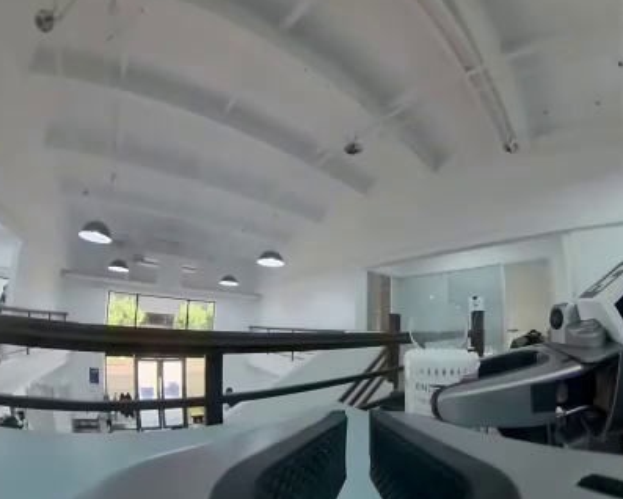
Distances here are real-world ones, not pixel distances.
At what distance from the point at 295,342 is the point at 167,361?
249.47 inches

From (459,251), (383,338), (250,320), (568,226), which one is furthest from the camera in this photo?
(250,320)

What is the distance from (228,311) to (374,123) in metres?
5.74

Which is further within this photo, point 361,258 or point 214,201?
point 214,201

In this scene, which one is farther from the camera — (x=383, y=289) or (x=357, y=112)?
(x=383, y=289)

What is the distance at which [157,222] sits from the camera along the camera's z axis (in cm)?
526.8

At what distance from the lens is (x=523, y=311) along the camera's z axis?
10.505ft

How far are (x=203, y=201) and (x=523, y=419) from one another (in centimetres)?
560.6

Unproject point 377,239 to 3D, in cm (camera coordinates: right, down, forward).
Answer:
(115.5, -20.0, 411.6)

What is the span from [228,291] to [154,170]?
3670mm

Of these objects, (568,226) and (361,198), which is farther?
(361,198)

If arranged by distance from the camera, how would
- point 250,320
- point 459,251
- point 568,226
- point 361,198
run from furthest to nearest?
point 250,320
point 361,198
point 459,251
point 568,226

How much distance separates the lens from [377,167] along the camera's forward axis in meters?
3.93

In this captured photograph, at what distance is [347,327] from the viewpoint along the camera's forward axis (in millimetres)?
4437

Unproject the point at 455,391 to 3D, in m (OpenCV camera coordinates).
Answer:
(0.085, 0.084, 0.109)

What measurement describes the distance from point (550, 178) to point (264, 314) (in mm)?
6775

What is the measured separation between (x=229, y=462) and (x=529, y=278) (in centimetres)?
519.4

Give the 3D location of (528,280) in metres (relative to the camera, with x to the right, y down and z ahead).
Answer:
(3.998, 0.418, 3.301)

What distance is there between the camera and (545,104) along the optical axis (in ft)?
6.24

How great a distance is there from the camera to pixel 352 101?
2.87 metres

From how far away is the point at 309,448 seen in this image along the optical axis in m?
0.07

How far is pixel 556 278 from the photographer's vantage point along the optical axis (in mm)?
2762

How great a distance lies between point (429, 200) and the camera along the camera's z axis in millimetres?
3526
